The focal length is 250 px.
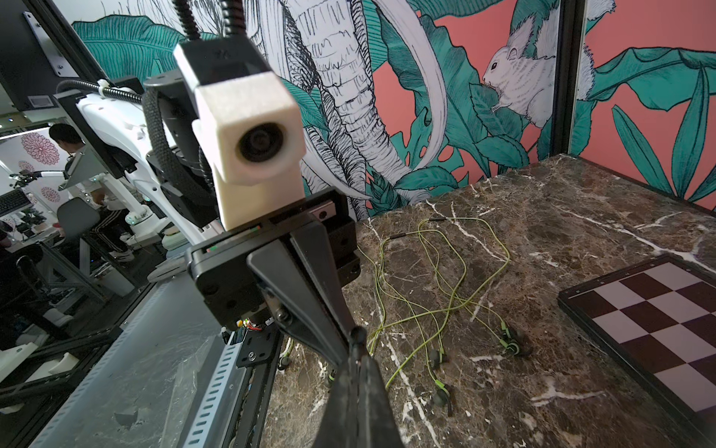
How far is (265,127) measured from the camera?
9.5 cm

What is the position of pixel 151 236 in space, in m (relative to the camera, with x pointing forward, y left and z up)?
(1.119, 0.909, -0.027)

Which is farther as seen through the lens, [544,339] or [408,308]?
[408,308]

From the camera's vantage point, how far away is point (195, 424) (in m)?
0.39

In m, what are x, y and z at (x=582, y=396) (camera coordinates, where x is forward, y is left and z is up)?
(0.266, -0.243, -0.165)

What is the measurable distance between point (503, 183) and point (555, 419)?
0.48 meters

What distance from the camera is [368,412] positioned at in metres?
0.07

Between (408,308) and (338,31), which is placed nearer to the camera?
(408,308)

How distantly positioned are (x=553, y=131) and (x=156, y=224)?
151.2cm

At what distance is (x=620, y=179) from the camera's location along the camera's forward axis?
0.49 metres

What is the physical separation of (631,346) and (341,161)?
59.7 cm

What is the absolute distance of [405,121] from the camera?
62.6cm

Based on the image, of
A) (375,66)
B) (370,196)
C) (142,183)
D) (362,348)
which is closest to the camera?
(362,348)

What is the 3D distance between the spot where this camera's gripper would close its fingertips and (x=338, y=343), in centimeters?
2.0

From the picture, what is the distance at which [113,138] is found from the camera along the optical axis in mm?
307

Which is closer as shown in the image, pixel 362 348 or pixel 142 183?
pixel 362 348

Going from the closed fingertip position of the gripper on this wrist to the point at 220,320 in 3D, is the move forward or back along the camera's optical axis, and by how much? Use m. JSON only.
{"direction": "forward", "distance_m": 0.057}

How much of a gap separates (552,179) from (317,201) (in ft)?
2.02

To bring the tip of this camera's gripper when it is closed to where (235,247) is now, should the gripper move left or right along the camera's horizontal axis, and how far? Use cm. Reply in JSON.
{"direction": "left", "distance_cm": 6.7}

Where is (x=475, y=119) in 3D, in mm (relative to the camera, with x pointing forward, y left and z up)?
(629, -304, 259)

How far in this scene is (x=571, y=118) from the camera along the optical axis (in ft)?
1.99

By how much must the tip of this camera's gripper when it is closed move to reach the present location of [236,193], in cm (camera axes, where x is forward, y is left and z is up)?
(4.0, 6.5, 6.9)

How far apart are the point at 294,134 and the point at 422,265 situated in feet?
1.41

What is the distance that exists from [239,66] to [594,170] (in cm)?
72.1

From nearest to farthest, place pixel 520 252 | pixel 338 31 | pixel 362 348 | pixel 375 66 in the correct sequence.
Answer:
pixel 362 348
pixel 520 252
pixel 338 31
pixel 375 66

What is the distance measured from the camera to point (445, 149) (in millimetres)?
663

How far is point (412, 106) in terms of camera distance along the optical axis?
60.8 centimetres
